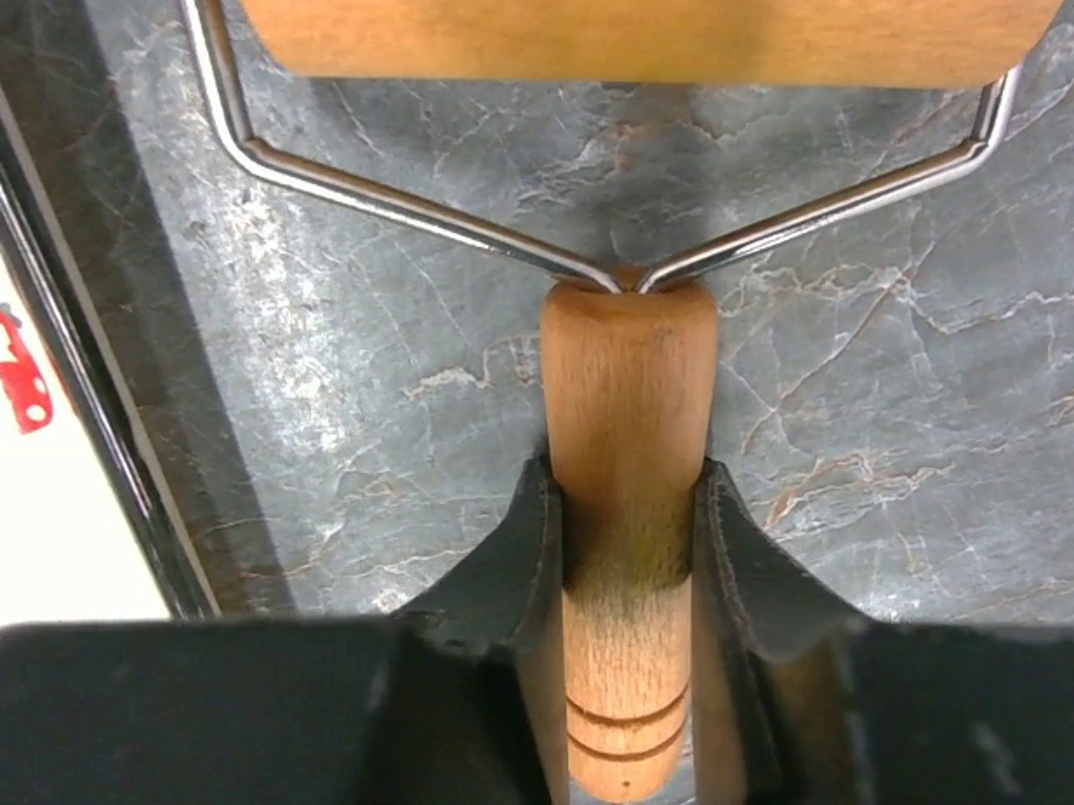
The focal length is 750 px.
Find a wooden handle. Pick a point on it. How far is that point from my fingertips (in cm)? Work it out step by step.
Where the fingertips would meet: pixel (638, 477), depth ≈ 14.9 cm
Wooden handle: pixel (671, 26), depth ≈ 8.9 cm
Ahead = object depth − fingertip depth = 8.9 − 14.9 = -6.0 cm
Right of the fingertips ≈ 0.4 cm
Down from the fingertips ≈ -6.0 cm
Distance = √(ahead² + right² + down²) = √((-6.0)² + 0.4² + (-6.0)²) = 8.5 cm
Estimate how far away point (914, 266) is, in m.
0.14
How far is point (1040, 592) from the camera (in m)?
0.18
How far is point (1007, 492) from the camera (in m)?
0.17
